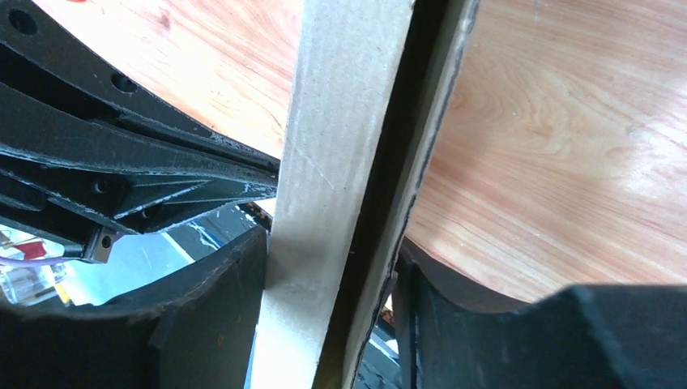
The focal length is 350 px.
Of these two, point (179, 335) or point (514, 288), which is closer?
point (179, 335)

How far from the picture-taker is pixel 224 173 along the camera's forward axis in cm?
15.1

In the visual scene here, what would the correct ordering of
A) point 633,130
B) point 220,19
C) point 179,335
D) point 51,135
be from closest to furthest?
point 179,335
point 51,135
point 633,130
point 220,19

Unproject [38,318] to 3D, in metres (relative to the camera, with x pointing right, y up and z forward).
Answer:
(-0.036, -0.015, 0.041)

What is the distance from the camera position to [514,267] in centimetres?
21.4

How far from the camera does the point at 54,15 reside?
0.488m

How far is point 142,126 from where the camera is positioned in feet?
0.456

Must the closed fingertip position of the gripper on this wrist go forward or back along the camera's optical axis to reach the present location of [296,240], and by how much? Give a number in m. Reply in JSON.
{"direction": "back", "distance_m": 0.034}

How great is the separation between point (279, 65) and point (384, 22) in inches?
8.41

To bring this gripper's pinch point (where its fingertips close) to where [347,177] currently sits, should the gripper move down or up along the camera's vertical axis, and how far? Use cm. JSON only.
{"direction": "up", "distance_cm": 2.2}

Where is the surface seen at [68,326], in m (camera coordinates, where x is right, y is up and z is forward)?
(-0.035, -0.017, 0.045)

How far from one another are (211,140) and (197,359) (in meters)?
0.098

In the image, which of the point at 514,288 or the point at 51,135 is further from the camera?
the point at 514,288

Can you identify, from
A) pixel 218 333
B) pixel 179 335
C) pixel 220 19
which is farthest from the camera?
pixel 220 19

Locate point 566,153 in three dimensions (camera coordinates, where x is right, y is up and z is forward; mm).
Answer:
(121, 21, 183)

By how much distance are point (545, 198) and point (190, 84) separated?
33.0 centimetres

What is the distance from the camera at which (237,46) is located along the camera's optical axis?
0.985 feet

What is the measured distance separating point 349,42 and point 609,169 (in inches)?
6.39

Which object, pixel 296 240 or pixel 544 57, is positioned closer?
pixel 296 240

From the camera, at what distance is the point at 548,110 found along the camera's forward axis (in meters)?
0.183

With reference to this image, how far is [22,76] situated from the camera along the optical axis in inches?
4.67

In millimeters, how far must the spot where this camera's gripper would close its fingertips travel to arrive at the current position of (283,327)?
41

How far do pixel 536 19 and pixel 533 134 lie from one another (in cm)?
5.9

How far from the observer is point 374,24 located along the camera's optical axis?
84mm

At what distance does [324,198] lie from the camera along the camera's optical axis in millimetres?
106

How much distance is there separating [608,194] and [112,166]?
228 millimetres

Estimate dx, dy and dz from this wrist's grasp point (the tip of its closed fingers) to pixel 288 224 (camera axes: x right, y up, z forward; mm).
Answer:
(-11, 7, -35)
